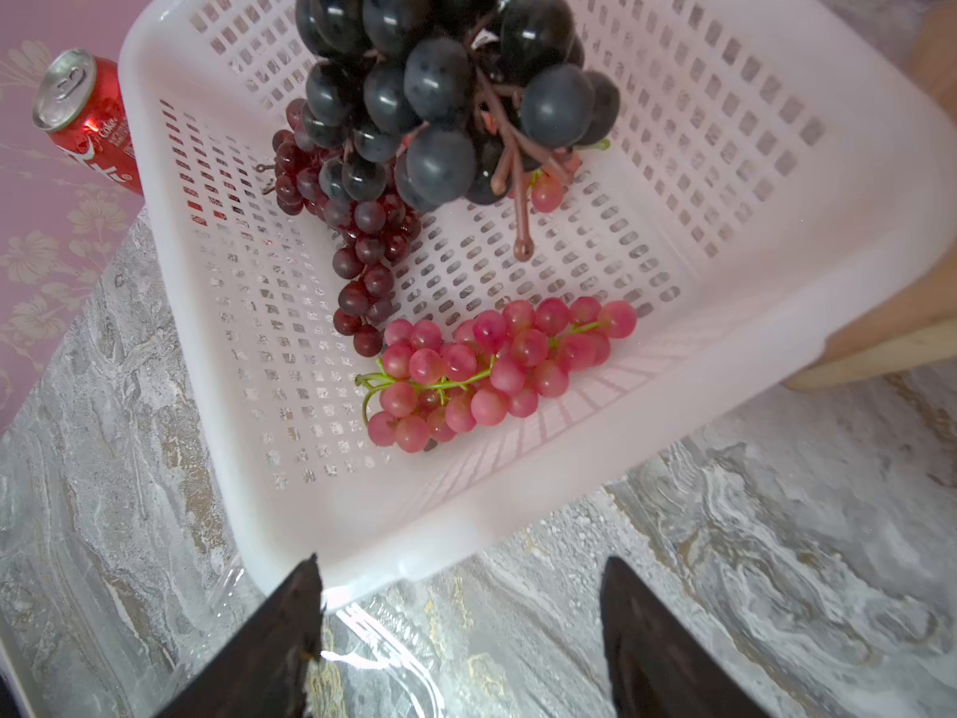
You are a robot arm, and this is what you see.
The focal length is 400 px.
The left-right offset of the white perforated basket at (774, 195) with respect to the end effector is 4.9 inches right.
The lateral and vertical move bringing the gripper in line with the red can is 8.9 inches left and 3.9 inches up.
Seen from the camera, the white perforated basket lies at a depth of 6.3 inches.
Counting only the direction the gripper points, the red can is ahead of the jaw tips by 8.3 inches.
